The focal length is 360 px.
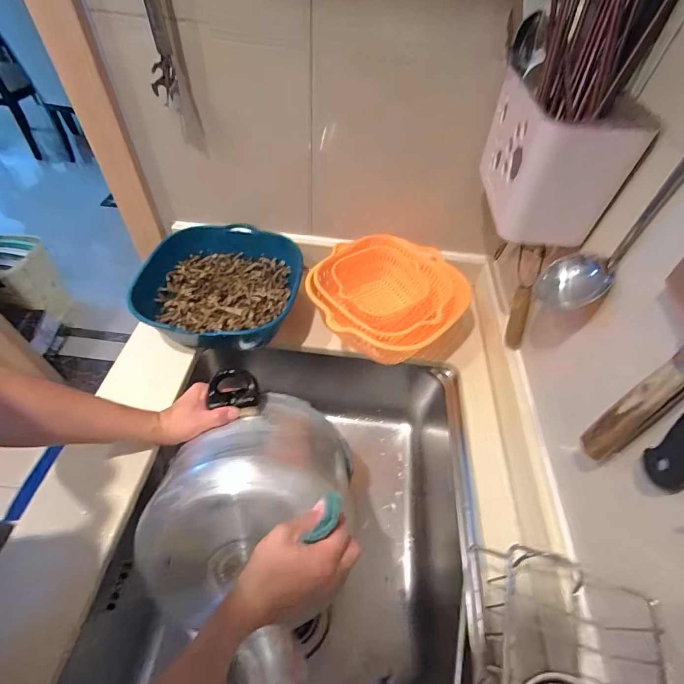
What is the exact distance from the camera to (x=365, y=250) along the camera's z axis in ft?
2.080

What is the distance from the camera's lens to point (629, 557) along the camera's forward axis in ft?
1.022

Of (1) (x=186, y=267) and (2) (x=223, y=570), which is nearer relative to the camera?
(2) (x=223, y=570)

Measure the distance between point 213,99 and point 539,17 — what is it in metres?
0.439

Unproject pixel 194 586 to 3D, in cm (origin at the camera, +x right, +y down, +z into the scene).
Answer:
(-15.6, 25.8, 38.1)

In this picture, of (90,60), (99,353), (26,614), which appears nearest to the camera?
(26,614)

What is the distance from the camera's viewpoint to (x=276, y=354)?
696 mm

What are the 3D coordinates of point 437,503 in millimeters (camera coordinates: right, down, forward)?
(160, 270, 603)

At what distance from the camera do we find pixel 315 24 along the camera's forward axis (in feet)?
1.491

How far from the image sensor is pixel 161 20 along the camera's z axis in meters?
0.422

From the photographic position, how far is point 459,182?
0.728m

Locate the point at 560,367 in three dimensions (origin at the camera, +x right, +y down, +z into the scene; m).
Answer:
(0.258, 0.031, 0.426)

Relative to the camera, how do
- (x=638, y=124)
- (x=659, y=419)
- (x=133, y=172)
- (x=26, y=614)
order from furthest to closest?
(x=133, y=172) → (x=26, y=614) → (x=638, y=124) → (x=659, y=419)

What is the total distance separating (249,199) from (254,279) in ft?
0.706

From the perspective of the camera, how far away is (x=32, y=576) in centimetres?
37.4

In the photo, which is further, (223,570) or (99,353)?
(99,353)

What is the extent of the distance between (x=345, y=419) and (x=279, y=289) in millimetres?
292

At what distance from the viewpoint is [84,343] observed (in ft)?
5.059

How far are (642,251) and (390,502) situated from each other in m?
0.511

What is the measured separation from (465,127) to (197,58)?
0.432 metres

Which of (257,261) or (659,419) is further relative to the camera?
(257,261)

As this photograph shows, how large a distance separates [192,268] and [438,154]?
496 millimetres

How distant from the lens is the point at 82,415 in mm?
388
